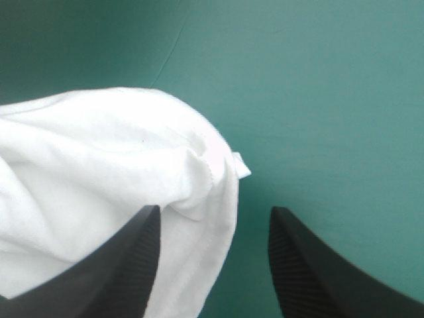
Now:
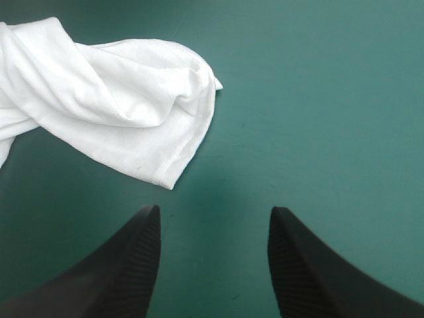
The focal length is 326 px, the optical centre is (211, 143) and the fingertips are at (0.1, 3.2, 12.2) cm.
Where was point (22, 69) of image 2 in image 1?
out of view
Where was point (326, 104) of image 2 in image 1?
out of view
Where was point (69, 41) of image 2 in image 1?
out of view
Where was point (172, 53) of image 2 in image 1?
[155, 117]
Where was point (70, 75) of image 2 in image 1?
out of view
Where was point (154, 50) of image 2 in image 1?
[119, 113]
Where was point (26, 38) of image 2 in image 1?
out of view
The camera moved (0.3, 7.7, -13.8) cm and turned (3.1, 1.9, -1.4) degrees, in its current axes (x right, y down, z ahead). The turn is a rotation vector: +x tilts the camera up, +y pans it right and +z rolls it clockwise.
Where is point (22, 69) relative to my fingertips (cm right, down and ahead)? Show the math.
In image 1: out of view, so can't triangulate
Depth ≈ 29.1 cm
Right of the camera ≈ -16.6 cm
Down from the camera ≈ -6.6 cm
Offset = (right, down, depth) − fingertips = (-16.6, -6.6, 29.1) − (0.1, 3.2, 12.2) = (-16.7, -9.8, 16.9) cm
Between the fingers? no
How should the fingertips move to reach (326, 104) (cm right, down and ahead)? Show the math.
In image 1: out of view, so can't triangulate
Depth ≈ 31.1 cm
Right of the camera = (x − centre x) × depth / focal length = (326 − 211) × 31.1 / 326 = 11.0 cm
Down from the camera = (y − centre y) × depth / focal length = (104 − 143) × 31.1 / 326 = -3.7 cm
Offset = (right, down, depth) − fingertips = (11.0, -3.7, 31.1) − (0.1, 3.2, 12.2) = (10.9, -6.9, 18.9) cm
Between the fingers? no
